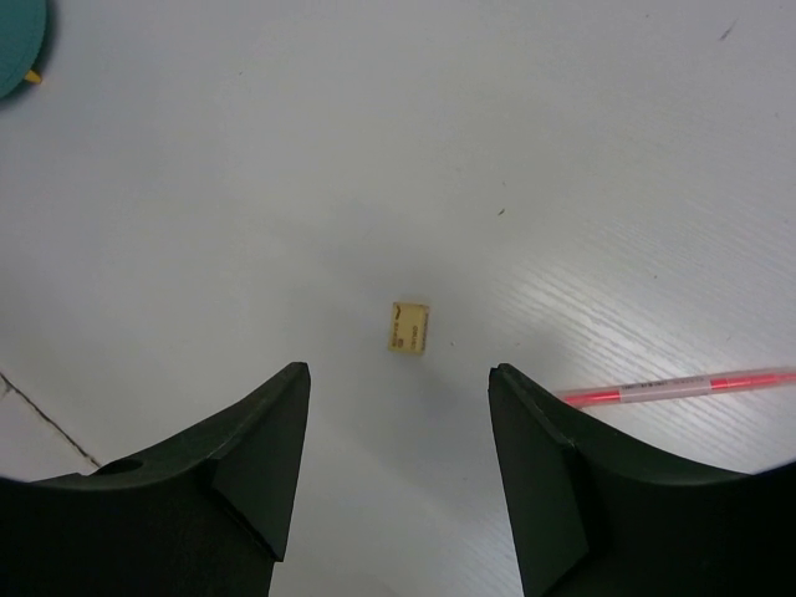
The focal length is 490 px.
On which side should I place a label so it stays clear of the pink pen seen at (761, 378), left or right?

Left

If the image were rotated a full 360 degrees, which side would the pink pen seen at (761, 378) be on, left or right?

Right

